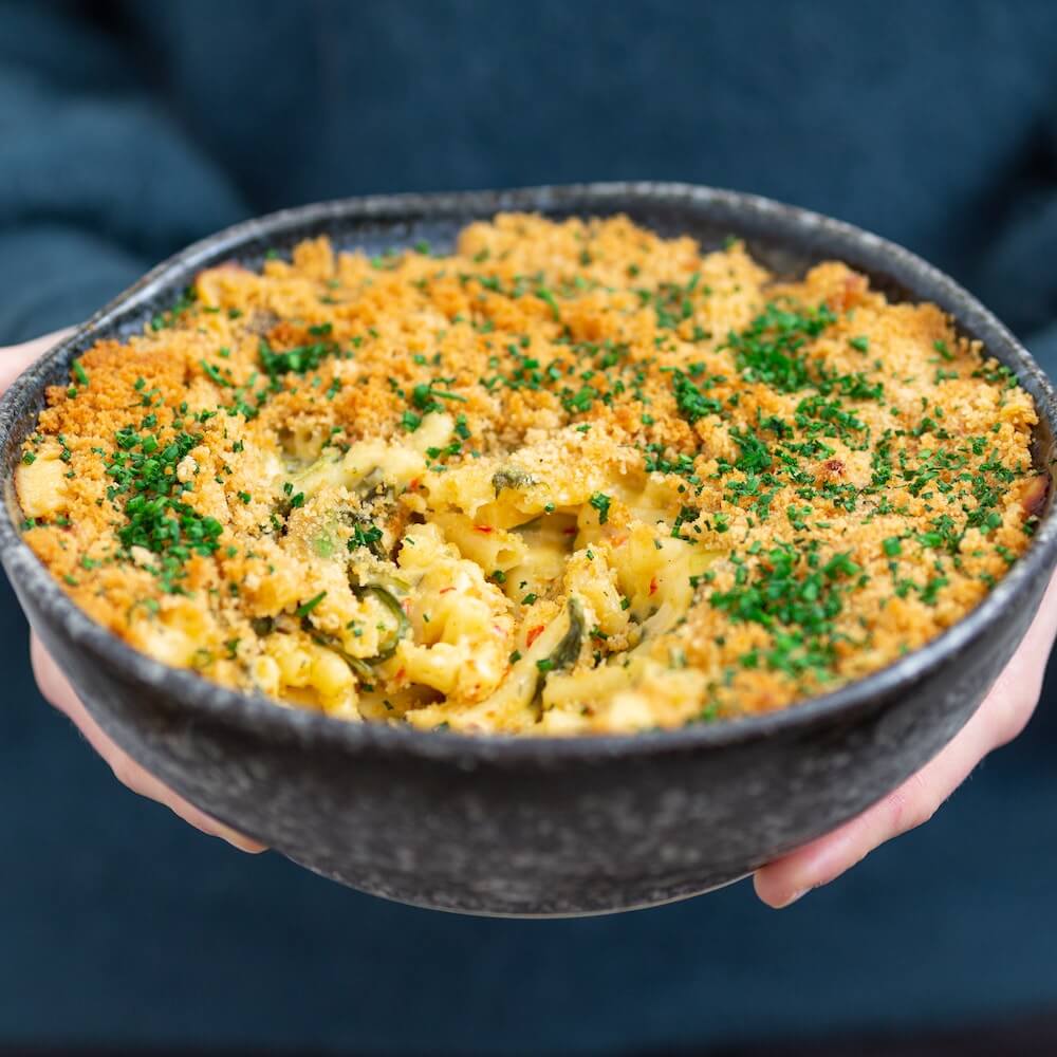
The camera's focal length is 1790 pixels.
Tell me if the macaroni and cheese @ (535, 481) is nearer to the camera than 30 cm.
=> No.
